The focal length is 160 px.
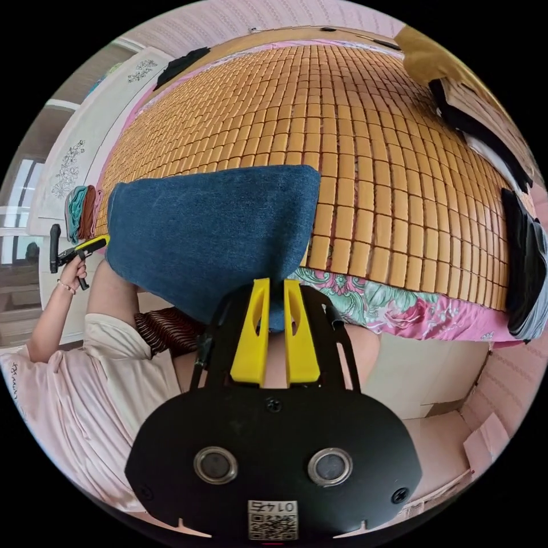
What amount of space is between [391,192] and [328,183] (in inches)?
3.19

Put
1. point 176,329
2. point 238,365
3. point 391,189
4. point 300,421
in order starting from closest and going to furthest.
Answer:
point 300,421, point 238,365, point 391,189, point 176,329

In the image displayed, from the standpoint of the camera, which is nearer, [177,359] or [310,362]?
[310,362]

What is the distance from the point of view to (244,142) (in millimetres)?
198

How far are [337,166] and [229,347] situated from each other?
222 mm

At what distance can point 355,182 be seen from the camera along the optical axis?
16.1 cm

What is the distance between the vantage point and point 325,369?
6.0 centimetres

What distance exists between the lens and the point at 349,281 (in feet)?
0.565

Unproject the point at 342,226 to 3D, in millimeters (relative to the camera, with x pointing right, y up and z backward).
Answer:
(75, 62, -166)

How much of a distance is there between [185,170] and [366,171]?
12.16 inches

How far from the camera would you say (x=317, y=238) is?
0.175 meters

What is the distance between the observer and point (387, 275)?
6.15 inches

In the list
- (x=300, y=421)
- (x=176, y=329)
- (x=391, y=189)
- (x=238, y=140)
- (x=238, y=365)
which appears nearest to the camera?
(x=300, y=421)

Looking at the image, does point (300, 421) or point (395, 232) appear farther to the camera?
point (395, 232)

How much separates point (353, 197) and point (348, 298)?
119 millimetres

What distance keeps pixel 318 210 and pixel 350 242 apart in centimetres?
5.2

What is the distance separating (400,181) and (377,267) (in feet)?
0.384

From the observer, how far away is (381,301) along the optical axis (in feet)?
0.538

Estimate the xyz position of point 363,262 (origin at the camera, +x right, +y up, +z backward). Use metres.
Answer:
(0.097, 0.021, -0.162)

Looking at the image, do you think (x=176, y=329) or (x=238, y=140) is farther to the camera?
(x=176, y=329)

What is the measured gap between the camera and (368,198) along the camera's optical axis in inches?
6.12

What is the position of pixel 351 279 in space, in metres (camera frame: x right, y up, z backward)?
(0.086, 0.002, -0.172)

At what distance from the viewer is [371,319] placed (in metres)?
0.181
